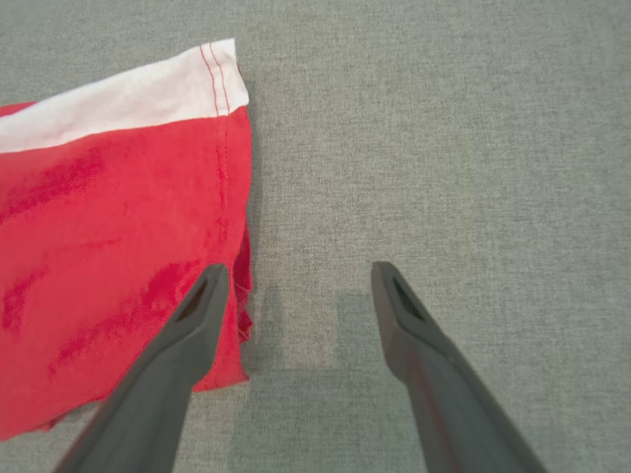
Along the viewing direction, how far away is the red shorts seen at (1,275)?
14.8 centimeters
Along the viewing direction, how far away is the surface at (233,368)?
13.8 centimeters
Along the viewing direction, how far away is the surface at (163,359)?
7.0 centimeters
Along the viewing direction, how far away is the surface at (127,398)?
6.1 centimeters
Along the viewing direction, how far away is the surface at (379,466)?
15.0 centimeters
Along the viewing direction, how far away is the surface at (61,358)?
14.0 centimeters
